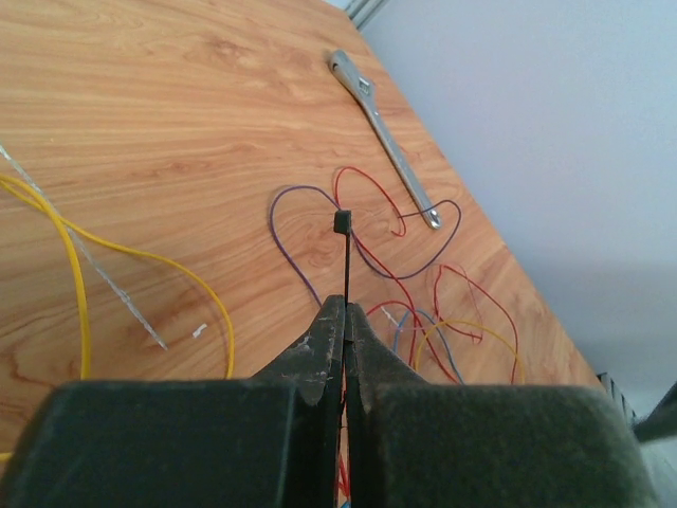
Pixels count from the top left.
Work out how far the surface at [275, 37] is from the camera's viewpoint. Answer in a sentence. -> The camera is separated from the surface at [275, 37] by 42.1 centimetres.
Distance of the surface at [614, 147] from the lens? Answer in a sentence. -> The surface at [614, 147] is at a depth of 57.9 centimetres.
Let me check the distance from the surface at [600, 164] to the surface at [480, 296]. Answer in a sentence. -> The Euclidean distance from the surface at [600, 164] to the surface at [480, 296] measures 31.6 centimetres.
